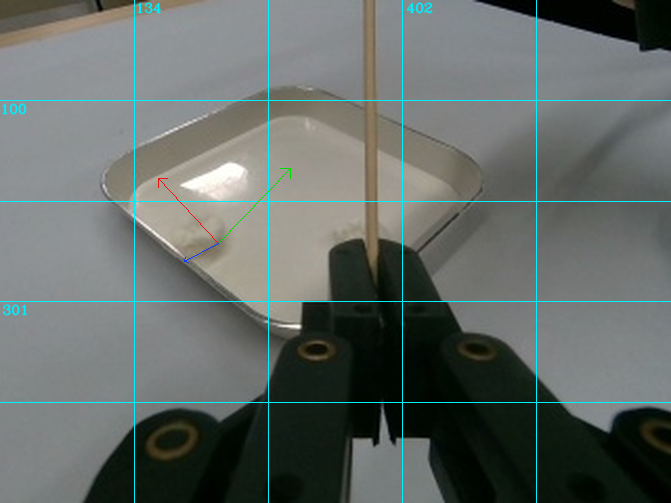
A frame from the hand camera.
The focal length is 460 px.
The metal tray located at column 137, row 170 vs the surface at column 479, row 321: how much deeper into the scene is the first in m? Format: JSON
{"estimate_m": 0.041}
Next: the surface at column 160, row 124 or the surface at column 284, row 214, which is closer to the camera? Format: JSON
{"estimate": "surface at column 284, row 214"}
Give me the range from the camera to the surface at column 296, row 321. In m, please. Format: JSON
{"estimate_m": 0.181}
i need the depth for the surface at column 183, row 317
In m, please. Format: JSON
{"estimate_m": 0.182}
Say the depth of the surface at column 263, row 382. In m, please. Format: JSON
{"estimate_m": 0.164}
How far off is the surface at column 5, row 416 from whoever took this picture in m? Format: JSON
{"estimate_m": 0.148}
